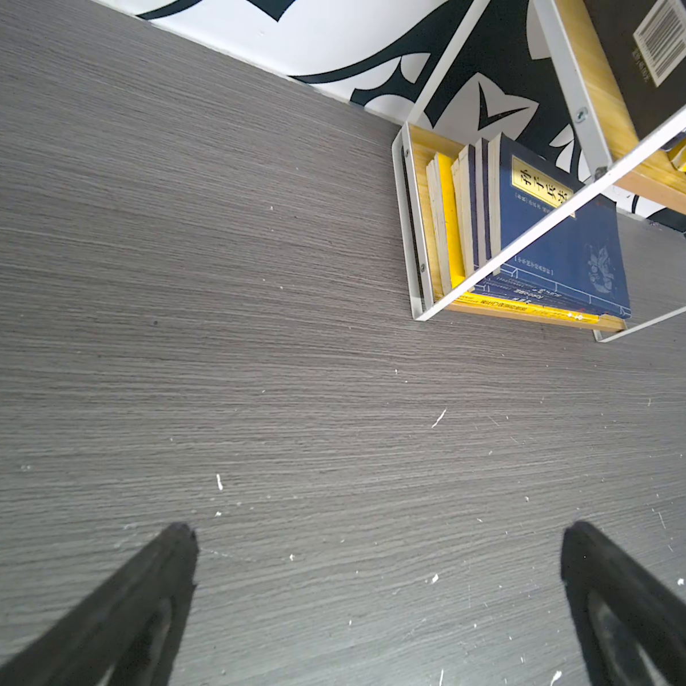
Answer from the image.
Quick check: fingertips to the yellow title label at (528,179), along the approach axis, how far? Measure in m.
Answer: 0.325
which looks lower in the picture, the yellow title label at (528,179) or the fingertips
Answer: the fingertips
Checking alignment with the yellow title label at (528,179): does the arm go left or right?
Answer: right
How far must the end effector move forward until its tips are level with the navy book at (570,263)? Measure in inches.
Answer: 11.7
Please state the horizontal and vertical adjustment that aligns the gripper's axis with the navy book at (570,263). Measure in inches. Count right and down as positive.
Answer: [+7.6, +1.1]
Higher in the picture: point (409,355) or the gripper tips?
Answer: point (409,355)
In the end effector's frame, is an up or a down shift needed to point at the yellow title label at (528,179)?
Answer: up
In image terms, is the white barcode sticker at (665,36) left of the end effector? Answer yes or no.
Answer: no
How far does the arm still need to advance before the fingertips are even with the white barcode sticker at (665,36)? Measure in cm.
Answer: 19.2
